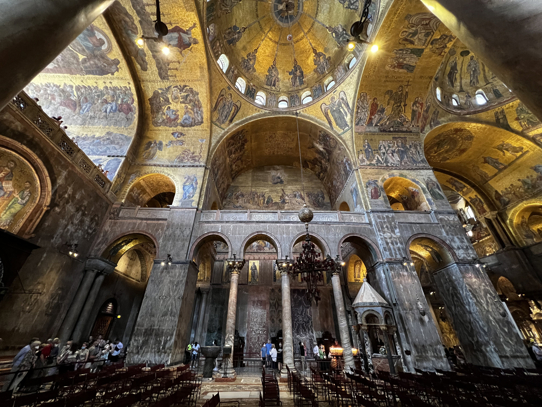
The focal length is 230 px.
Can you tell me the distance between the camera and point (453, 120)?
14.0 metres

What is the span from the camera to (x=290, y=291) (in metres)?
15.0

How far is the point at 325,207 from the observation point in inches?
688

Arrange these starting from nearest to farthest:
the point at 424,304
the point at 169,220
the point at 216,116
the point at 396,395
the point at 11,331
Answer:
the point at 396,395
the point at 11,331
the point at 424,304
the point at 169,220
the point at 216,116

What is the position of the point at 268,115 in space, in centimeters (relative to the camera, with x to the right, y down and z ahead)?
(-16, -577, 1522)

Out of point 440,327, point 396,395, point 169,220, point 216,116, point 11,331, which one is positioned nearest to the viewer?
point 396,395

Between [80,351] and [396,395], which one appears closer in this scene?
[396,395]

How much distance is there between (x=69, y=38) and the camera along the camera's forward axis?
2283 mm

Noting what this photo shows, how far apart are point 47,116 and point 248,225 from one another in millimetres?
8932

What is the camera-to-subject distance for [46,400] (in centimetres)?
432

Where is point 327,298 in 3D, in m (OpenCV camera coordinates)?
(3.61, 6.01, 14.67)

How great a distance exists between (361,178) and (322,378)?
10.2 meters

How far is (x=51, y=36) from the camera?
1.99 meters

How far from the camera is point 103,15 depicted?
9.90 meters

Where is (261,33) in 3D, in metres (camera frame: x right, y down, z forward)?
(-0.68, -11.56, 15.69)

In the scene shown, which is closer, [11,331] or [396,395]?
[396,395]

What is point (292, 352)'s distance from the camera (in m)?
9.32

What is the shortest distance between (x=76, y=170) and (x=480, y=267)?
18172 millimetres

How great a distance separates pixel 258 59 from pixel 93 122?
11.0m

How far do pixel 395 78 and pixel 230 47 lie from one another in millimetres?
9966

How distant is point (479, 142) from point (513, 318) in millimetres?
10211

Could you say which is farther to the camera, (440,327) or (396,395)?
(440,327)

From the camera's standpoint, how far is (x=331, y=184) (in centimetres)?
1720
